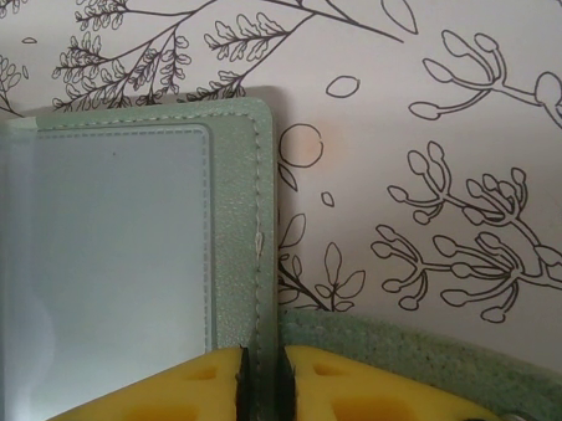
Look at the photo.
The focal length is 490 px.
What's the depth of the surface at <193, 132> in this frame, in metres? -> Approx. 0.100 m
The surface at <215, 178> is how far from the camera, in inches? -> Approx. 3.9 in
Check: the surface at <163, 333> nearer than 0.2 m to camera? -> Yes
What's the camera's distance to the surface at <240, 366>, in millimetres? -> Approx. 83 mm
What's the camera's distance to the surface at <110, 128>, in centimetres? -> Approx. 10.6 cm
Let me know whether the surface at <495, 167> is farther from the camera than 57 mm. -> Yes
